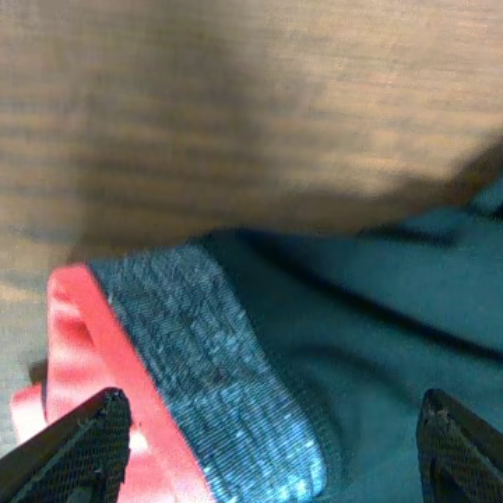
Question: Give me the depth of the heathered grey waistband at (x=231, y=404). Reply in plain English.
Answer: The image puts the heathered grey waistband at a depth of 13.3 centimeters.

Question: Find the left/right offset of the heathered grey waistband relative to the tips of the gripper. Reply in plain English.
Answer: I need to move sideways to line up with the heathered grey waistband, and the move is 1.0 centimeters to the left.

